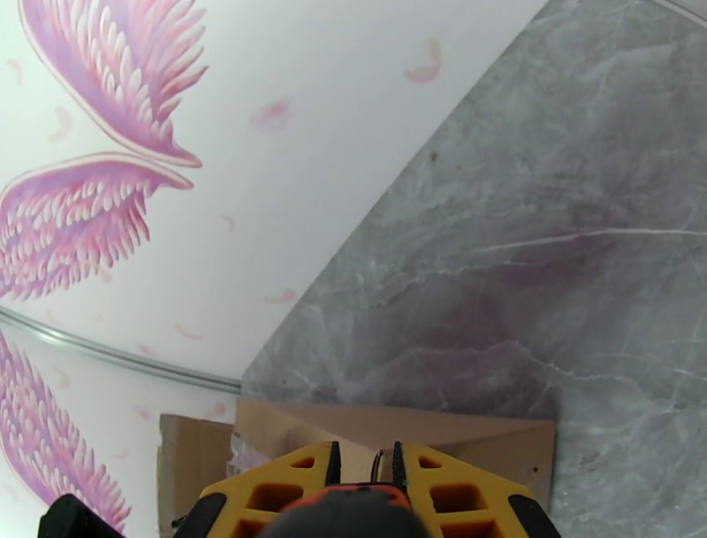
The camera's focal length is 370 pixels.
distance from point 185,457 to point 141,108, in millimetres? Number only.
479

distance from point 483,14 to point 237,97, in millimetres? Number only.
330

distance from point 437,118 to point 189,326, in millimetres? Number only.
647

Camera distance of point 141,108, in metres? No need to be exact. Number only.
0.40

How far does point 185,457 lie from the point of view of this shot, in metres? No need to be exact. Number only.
0.42

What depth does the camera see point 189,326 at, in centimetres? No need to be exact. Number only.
75

